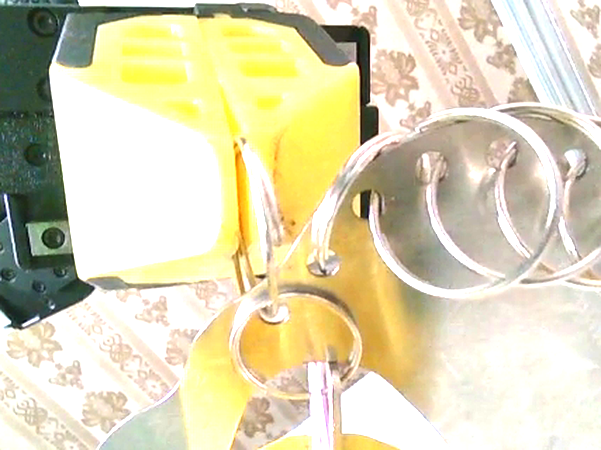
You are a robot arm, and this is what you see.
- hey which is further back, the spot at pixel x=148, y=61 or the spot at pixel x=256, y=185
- The spot at pixel x=148, y=61.
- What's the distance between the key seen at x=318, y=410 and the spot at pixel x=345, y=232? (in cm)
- Around 2.8cm.
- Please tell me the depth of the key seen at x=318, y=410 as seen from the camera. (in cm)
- Around 7.8cm.
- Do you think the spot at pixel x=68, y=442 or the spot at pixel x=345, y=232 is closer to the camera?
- The spot at pixel x=345, y=232.
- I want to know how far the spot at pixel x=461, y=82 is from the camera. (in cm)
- Around 71.8cm.
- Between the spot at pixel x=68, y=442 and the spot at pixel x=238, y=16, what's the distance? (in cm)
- Around 76.4cm.
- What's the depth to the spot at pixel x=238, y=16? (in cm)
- Around 12.3cm.
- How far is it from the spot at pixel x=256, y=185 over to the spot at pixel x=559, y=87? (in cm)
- Around 75.8cm.
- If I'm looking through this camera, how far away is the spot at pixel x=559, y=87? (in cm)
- Around 72.0cm.
